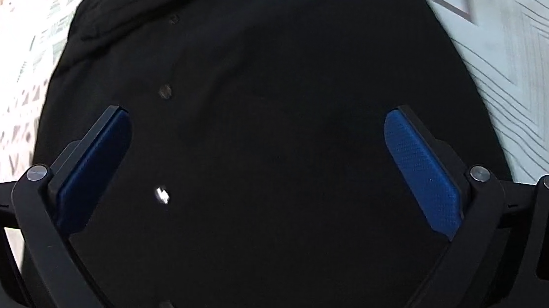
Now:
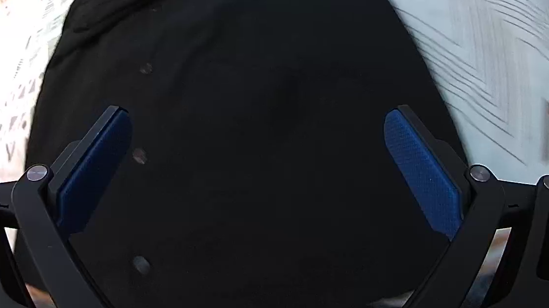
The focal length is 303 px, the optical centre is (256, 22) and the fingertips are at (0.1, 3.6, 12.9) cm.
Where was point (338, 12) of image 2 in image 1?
[391, 42]
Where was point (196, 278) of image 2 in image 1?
out of view
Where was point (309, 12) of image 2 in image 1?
[358, 40]
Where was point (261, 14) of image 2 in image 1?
[301, 38]
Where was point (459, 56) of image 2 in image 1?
[514, 95]
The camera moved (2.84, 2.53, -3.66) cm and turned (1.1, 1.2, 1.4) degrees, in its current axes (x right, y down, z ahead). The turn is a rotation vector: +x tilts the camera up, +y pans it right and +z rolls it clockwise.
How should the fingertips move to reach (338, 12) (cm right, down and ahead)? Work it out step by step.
Match in image 1: (391, 42)
Lens distortion: too large to triangulate
Estimated depth ≈ 24.9 cm
Right of the camera ≈ 6.9 cm
Down from the camera ≈ -0.8 cm
From the fingertips = (right, down, depth) - fingertips = (6.9, -0.8, 24.9) - (0.1, 3.6, 12.9) = (6.8, -4.4, 12.0) cm
Between the fingers? no
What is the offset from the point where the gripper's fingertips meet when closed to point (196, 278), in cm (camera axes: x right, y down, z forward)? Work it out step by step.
Match in image 1: out of view, so can't triangulate
Estimated depth ≈ 15.4 cm
Right of the camera ≈ -4.3 cm
Down from the camera ≈ 18.3 cm
From the fingertips = (right, down, depth) - fingertips = (-4.3, 18.3, 15.4) - (0.1, 3.6, 12.9) = (-4.4, 14.7, 2.5) cm
Between the fingers? no
